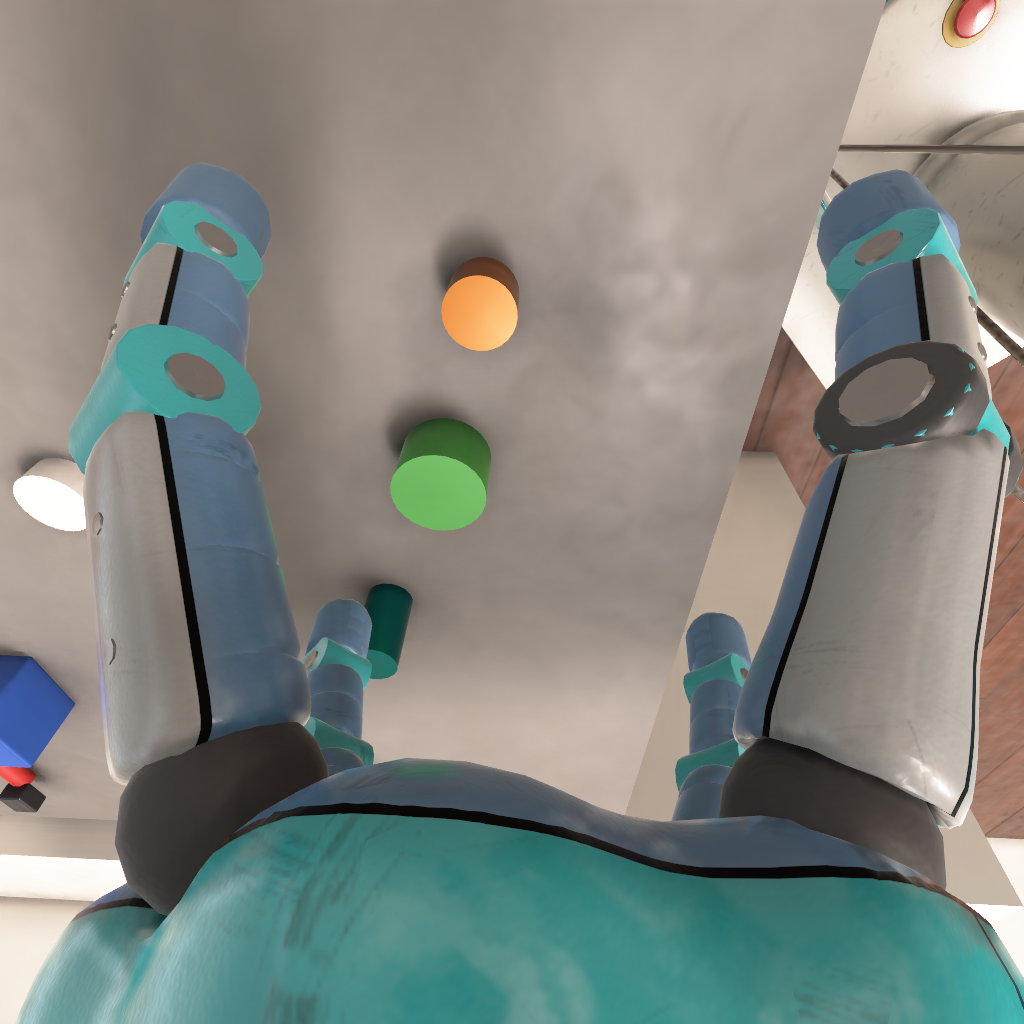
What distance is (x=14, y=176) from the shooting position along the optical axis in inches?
7.43

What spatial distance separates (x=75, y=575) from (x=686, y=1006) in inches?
15.32

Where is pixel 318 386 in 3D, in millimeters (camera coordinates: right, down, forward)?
(-81, -52, 235)

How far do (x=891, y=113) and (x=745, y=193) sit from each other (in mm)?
600

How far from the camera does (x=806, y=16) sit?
6.08 inches

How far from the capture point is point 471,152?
0.178 m

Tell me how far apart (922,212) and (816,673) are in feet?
0.209

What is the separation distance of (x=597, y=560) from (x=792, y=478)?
3.428 ft

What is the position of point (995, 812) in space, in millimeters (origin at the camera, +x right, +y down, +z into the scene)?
(1844, 1146, 2145)

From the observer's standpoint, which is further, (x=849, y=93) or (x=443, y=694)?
(x=443, y=694)

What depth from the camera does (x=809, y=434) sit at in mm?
1110

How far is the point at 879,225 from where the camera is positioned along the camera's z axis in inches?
3.01

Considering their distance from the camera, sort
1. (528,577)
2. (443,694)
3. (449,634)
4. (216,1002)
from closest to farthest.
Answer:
(216,1002) < (528,577) < (449,634) < (443,694)

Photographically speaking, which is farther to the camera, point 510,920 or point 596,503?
point 596,503

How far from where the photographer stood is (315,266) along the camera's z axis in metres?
0.203

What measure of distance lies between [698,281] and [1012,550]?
5.038 feet

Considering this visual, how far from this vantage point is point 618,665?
0.353 metres

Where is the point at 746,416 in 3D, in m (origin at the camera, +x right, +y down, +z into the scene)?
(0.098, -0.040, 0.235)

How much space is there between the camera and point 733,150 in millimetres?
175

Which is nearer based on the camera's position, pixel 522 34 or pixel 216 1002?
pixel 216 1002

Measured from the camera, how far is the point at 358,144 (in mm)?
178

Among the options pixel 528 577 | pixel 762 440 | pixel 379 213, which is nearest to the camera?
pixel 379 213

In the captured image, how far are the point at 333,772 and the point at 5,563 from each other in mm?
329
